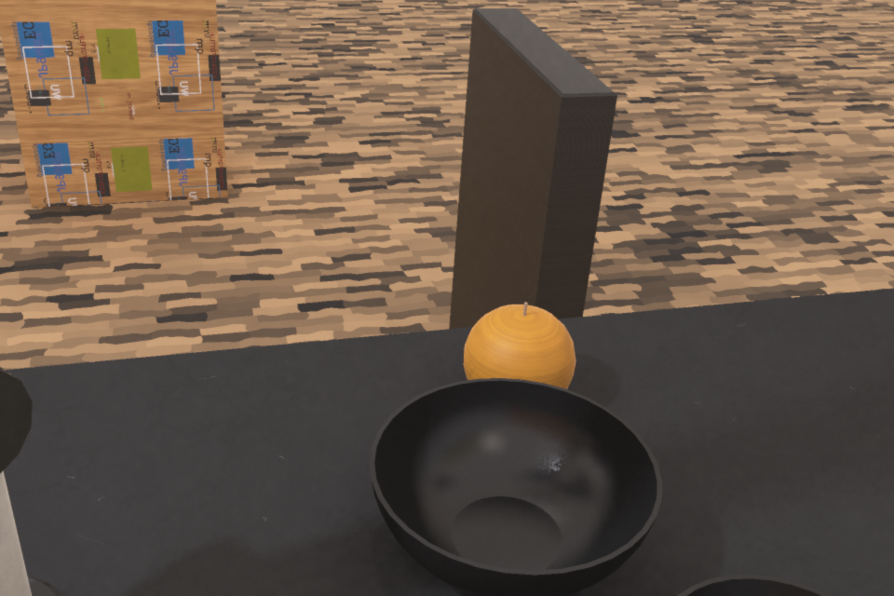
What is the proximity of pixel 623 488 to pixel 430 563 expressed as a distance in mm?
150

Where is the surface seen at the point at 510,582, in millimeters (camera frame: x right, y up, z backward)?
(34, -151, -515)

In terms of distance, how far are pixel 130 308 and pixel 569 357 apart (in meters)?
1.64

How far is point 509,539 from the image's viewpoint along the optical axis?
0.61m

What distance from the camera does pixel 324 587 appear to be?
575 mm

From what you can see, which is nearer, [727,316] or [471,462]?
[471,462]

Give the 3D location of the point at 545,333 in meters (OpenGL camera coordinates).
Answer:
(0.070, -0.026, -0.693)

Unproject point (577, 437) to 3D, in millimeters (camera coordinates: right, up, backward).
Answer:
(88, -93, -651)

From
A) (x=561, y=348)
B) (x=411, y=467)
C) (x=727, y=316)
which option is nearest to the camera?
(x=411, y=467)

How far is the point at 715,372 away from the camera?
0.79 m

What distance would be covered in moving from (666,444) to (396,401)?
20.2cm

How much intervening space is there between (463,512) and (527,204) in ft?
3.22

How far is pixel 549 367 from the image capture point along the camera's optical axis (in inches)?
27.05

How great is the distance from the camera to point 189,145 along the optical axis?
2.53 meters

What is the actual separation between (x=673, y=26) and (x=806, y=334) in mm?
3870

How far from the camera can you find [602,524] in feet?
2.01

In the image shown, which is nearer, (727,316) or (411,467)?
(411,467)

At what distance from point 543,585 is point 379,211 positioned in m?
2.15

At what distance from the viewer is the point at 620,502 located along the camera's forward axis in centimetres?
61.3

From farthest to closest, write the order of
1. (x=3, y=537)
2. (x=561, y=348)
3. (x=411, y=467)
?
1. (x=561, y=348)
2. (x=411, y=467)
3. (x=3, y=537)

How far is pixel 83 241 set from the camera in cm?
238.2

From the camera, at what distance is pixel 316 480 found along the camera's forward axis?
2.144ft

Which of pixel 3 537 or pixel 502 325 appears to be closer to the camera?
pixel 3 537
